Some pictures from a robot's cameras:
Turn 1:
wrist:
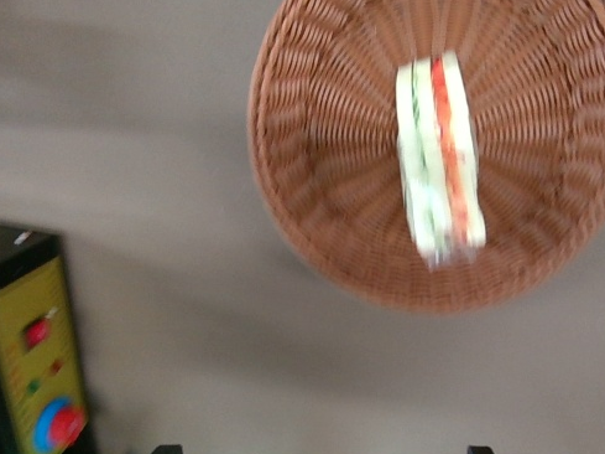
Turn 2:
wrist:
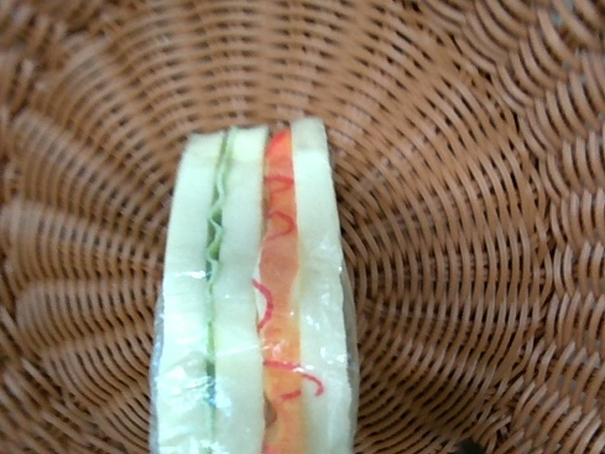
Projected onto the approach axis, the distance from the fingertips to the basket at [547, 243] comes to 28 mm.
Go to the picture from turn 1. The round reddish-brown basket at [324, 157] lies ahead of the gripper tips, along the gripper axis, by 285 mm.
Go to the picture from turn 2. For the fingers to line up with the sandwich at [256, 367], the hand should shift 17 mm left.
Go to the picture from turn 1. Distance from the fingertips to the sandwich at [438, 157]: 245 mm.
